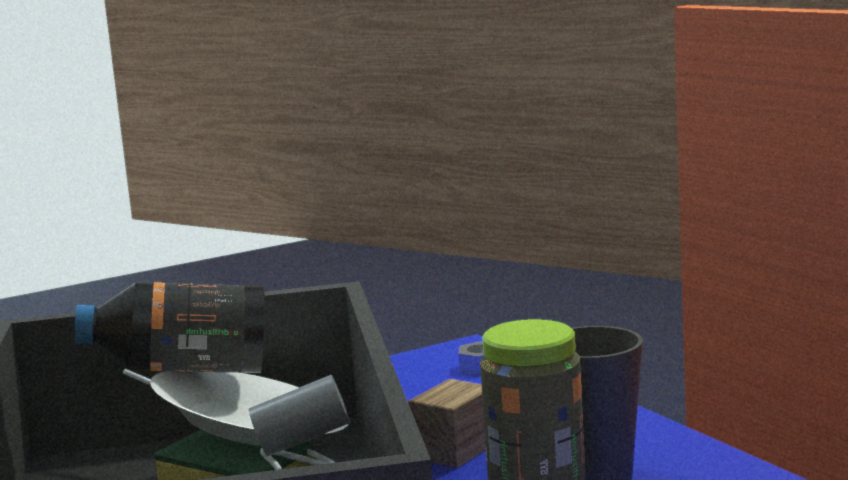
The distance between the lens and the bottle at pixel (179, 327) is 101.3cm.
The estimated depth of the surface at (526, 462) from the camera is 91.3cm.
The straight-line distance between the block at pixel (451, 421) and the jar at pixel (532, 402) is 15.0cm.
Seen from the camera, the surface at (329, 99) lies at a depth of 563.2cm.
